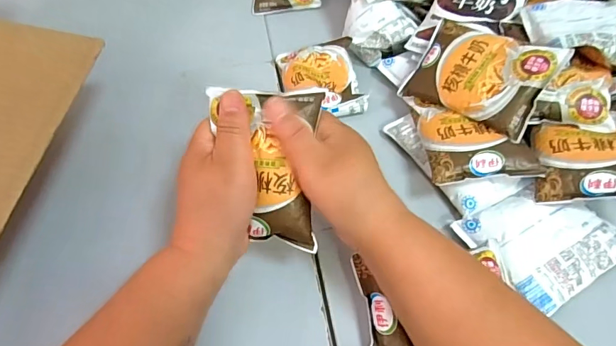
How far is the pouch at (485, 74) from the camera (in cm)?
42.3
